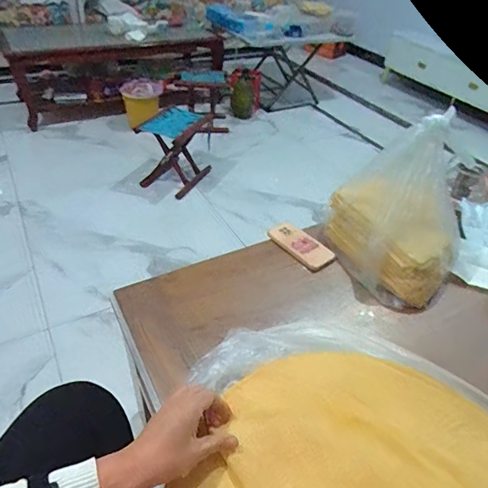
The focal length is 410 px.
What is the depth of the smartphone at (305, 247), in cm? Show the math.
Opposite edges: (276, 226), (326, 265)
Actual size parallel to the image plane ≈ 15.2 cm
Size in the image = √((326 − 276)² + (265 − 226)²) = 63 px
Distance from the camera = focal length × actual size ÷ size in the image = 410 × 15.2 ÷ 63 = 98.9 cm
